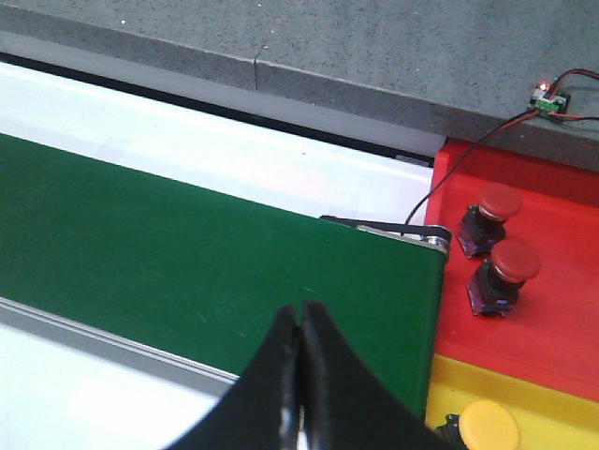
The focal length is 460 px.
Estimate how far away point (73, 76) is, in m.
0.61
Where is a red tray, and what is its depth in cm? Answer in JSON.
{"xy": [546, 342], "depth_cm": 40.6}
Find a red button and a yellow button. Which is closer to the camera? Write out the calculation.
Red button: at (517, 262), depth ≈ 36.8 cm
Yellow button: at (488, 427), depth ≈ 29.2 cm
Depths: 29.2 < 36.8
Closer to the camera: yellow button
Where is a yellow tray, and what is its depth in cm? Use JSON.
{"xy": [554, 419], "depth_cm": 36.5}
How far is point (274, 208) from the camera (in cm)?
40.3
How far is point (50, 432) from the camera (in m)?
0.35
